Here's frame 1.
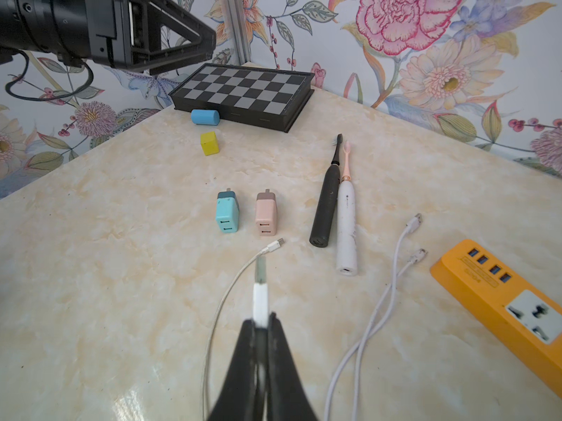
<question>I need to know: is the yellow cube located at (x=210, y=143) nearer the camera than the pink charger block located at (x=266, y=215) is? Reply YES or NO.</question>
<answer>NO.</answer>
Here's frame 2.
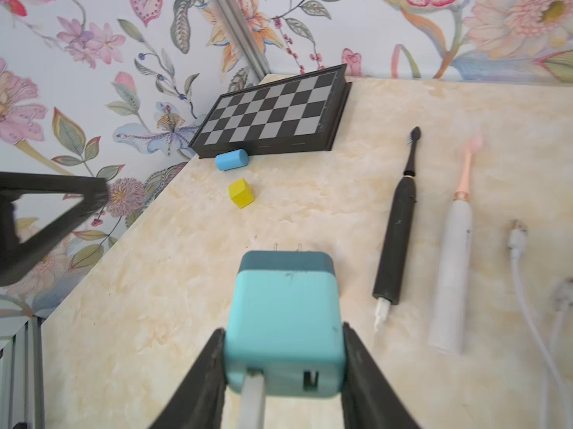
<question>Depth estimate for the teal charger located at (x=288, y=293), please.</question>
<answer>~0.094 metres.</answer>
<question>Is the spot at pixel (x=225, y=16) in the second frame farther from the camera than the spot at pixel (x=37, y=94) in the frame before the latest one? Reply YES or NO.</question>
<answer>YES.</answer>
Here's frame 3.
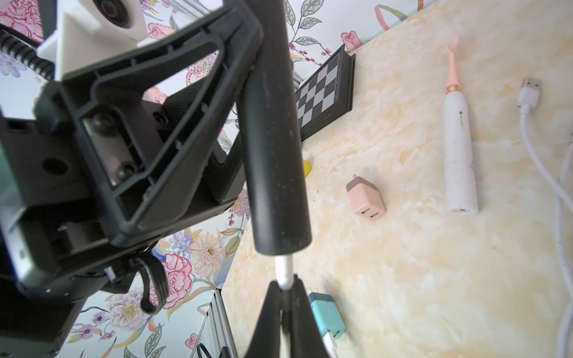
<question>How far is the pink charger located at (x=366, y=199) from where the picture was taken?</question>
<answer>~0.269 metres.</answer>
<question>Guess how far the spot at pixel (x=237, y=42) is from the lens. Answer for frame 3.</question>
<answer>~0.064 metres.</answer>
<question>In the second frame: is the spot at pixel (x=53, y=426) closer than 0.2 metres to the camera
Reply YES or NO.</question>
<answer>NO.</answer>
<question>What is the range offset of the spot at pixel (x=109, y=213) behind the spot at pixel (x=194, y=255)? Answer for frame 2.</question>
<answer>~0.160 metres.</answer>
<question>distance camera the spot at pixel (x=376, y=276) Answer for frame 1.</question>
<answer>~0.303 metres.</answer>
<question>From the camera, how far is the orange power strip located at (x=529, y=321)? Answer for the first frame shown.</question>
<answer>~0.242 metres.</answer>
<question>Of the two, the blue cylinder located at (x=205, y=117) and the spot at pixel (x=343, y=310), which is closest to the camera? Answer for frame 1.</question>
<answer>The spot at pixel (x=343, y=310).</answer>
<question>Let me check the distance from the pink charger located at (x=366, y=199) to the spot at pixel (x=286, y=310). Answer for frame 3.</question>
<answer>~0.216 metres.</answer>
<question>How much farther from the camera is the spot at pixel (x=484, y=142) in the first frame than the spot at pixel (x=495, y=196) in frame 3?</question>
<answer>0.237 metres.</answer>
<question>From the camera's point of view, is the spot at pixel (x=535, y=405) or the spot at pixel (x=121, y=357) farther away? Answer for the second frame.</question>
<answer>The spot at pixel (x=121, y=357).</answer>
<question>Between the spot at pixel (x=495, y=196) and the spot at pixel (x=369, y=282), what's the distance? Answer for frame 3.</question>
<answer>~0.157 metres.</answer>
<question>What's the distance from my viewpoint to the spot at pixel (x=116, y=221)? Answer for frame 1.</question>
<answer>~0.379 metres.</answer>
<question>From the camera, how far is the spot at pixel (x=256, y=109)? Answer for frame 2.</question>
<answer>~0.485 metres.</answer>
